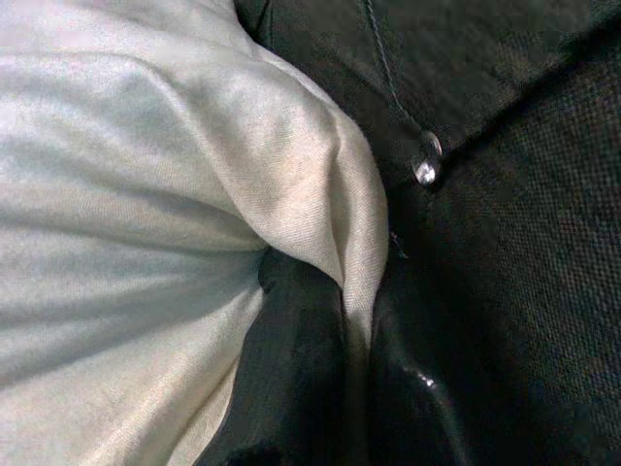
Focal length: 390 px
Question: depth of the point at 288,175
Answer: 7.5 centimeters

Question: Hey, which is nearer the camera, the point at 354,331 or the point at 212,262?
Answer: The point at 354,331

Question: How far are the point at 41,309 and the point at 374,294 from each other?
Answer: 7.0 centimeters

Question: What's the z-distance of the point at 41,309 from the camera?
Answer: 8.3 centimeters

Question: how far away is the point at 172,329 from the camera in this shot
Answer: 9.2 centimeters

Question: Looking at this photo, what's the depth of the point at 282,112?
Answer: 7.9 centimeters

